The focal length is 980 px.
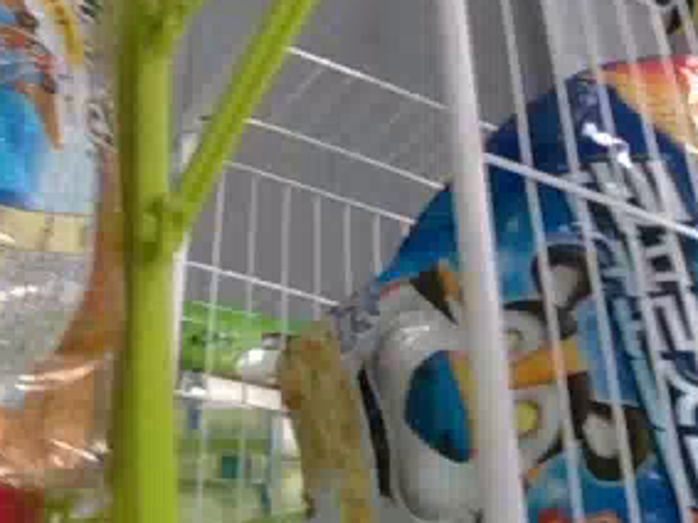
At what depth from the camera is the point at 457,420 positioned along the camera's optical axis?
0.486 m

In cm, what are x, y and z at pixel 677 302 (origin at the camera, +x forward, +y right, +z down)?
(44.3, 14.6, 1.7)

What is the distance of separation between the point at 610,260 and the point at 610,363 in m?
0.049

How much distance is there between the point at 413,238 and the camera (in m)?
0.577

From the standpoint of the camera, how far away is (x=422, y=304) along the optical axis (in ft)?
1.706

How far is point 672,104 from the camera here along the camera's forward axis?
0.485 m

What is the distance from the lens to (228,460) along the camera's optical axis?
0.779 m

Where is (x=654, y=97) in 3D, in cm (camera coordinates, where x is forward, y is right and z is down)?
(48.6, 15.3, -8.3)

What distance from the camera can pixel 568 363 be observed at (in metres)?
0.459

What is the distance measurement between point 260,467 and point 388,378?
0.309 m

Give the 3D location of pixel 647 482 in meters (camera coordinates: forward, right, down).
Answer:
(0.428, 0.126, 0.092)

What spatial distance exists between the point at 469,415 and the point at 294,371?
0.134 m

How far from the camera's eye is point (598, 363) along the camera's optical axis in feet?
1.479

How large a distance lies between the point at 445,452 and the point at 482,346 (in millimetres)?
197

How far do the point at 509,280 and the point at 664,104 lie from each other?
0.383 feet

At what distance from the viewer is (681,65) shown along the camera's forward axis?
1.635ft

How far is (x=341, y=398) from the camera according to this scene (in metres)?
0.538
